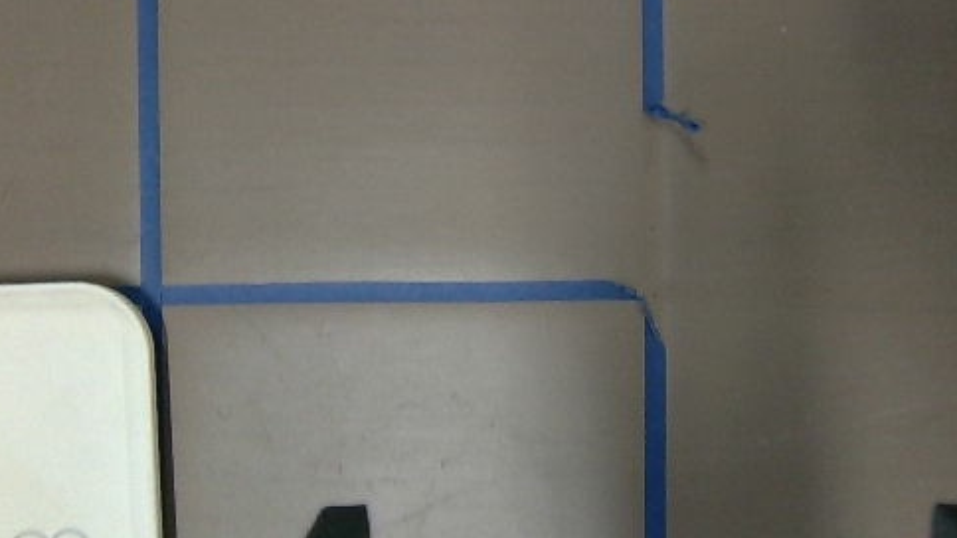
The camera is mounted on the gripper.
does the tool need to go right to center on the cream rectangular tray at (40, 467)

No.

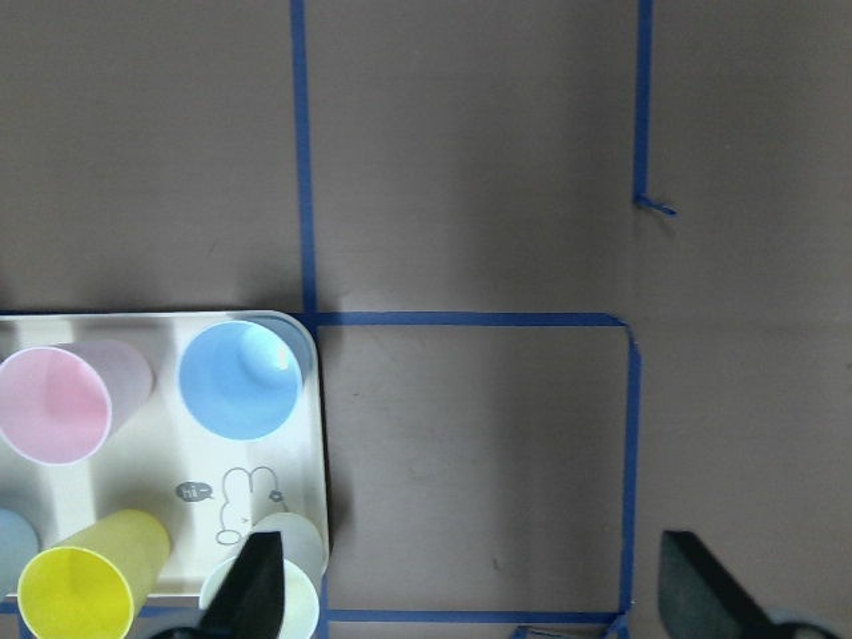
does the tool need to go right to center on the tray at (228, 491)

No.

